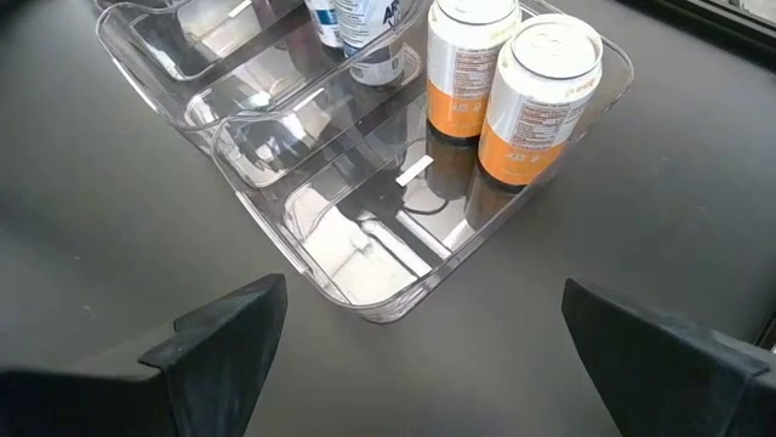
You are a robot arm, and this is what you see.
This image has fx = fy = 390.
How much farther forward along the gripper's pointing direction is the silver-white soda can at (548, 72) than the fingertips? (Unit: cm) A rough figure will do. 16
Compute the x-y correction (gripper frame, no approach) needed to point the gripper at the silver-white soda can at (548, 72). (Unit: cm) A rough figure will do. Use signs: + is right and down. [+8, -6]
